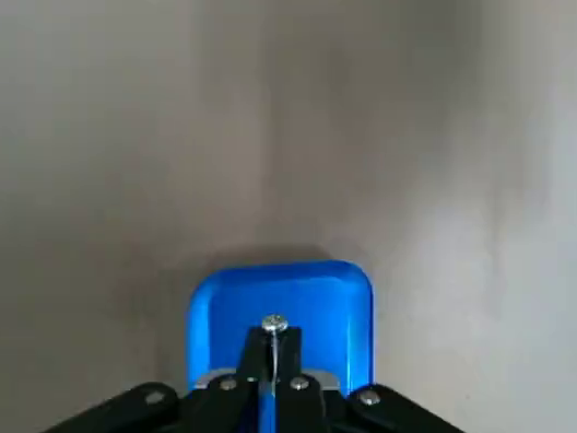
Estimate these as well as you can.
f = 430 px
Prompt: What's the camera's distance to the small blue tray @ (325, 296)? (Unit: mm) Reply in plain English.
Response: Looking through the camera, the small blue tray @ (325, 296) is about 193 millimeters away.

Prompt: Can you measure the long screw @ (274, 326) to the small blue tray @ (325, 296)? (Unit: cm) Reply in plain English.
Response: The straight-line distance between the long screw @ (274, 326) and the small blue tray @ (325, 296) is 5.1 centimeters.

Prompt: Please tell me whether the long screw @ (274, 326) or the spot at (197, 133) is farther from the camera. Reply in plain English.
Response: Between the long screw @ (274, 326) and the spot at (197, 133), the object deeper in the scene is the spot at (197, 133).

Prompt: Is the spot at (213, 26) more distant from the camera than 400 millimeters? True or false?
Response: false

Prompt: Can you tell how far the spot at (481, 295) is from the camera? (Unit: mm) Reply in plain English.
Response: The distance from the camera to the spot at (481, 295) is 234 millimeters.

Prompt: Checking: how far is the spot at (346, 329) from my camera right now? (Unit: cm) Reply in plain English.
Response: In camera coordinates, the spot at (346, 329) has a depth of 19.6 centimeters.

